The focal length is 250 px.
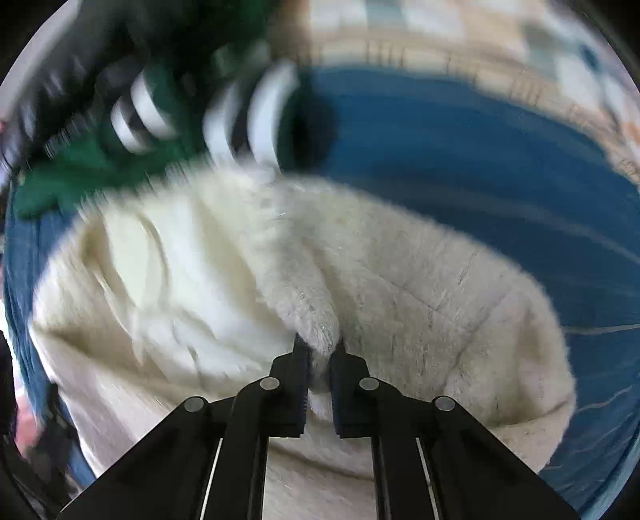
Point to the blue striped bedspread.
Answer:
(480, 160)

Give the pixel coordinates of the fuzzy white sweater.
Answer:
(400, 320)

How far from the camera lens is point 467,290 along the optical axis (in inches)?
3.95

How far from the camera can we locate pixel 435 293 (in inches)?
4.04

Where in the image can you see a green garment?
[80,180]

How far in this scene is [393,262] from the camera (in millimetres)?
106
